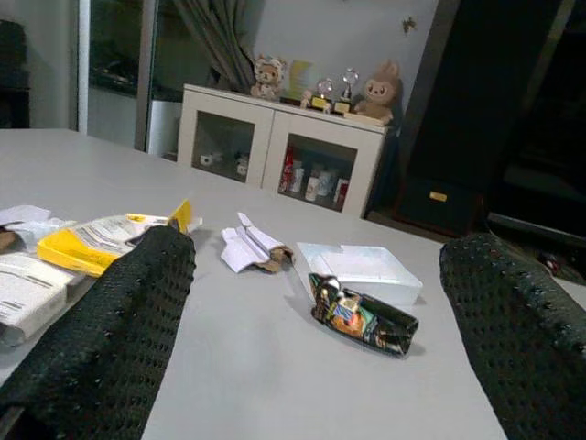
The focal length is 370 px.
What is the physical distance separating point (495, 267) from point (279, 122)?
1.159 meters

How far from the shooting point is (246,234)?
19.82 inches

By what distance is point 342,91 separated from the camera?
1.420 metres

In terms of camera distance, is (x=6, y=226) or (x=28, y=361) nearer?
(x=28, y=361)

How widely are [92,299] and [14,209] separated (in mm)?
491

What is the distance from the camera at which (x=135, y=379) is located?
6.7 centimetres

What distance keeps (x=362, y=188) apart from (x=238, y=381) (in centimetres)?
92.3

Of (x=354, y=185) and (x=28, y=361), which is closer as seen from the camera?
(x=28, y=361)

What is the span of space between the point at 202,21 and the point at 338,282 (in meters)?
1.462

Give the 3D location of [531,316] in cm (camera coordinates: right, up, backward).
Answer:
(4.4, -1.8, -6.8)

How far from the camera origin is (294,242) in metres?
0.581

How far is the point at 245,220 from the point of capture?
516mm

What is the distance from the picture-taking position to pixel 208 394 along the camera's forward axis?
0.904ft

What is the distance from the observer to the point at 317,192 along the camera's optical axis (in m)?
1.275

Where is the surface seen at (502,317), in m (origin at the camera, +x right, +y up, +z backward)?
(0.043, -0.021, -0.076)

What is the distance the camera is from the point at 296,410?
27.8 centimetres

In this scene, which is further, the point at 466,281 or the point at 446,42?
the point at 446,42

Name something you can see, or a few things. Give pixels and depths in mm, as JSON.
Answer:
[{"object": "folded white paper scrap", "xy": [252, 250], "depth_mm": 485}]
